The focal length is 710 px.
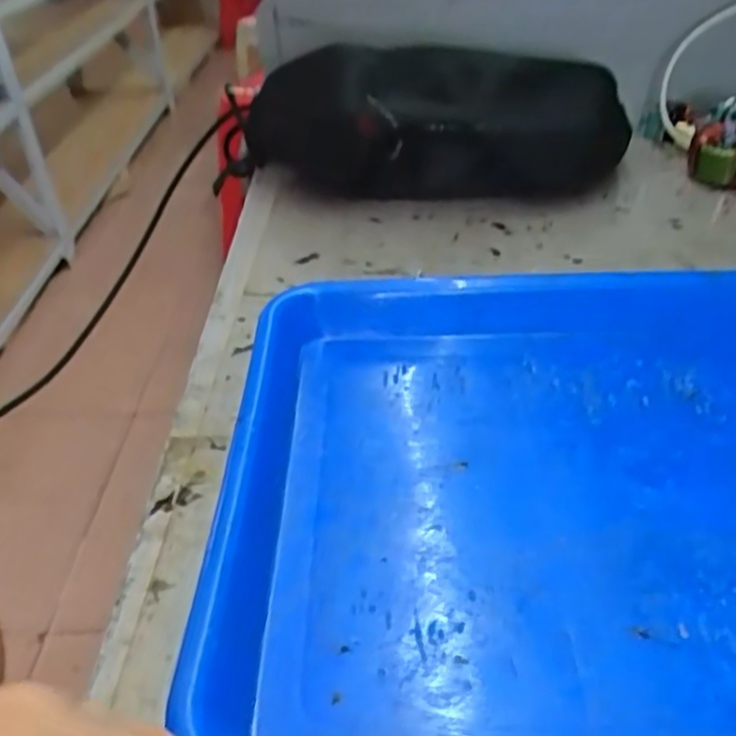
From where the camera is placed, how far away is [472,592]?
253mm

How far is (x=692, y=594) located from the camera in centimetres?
24.6

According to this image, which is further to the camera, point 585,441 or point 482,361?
point 482,361

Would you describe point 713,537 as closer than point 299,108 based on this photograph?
Yes

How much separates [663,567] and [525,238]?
251mm

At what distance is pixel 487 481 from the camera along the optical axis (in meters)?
0.292

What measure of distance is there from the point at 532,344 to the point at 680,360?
2.79 inches

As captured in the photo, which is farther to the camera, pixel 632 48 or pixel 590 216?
pixel 632 48

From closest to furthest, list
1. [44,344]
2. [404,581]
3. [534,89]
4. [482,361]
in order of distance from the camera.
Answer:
[404,581] → [482,361] → [534,89] → [44,344]

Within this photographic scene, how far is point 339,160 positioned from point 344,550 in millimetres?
375

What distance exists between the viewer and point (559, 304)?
14.21 inches

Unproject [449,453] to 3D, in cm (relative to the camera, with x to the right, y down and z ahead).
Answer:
(3.5, 3.7, 30.4)

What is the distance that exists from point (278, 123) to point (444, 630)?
450 millimetres

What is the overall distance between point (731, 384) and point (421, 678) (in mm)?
206

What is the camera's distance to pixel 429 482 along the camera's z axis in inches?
11.55

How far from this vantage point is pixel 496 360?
0.353 metres

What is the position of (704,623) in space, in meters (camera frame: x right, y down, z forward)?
(0.113, 0.086, 0.237)

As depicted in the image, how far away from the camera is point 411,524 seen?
27.6 centimetres

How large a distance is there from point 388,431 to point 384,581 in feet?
0.258

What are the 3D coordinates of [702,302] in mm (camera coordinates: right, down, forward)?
(167, -33, 352)

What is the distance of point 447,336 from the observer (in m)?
0.367

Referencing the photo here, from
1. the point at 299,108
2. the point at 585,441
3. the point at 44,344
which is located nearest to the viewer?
the point at 585,441

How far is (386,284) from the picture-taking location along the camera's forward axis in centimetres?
36.8
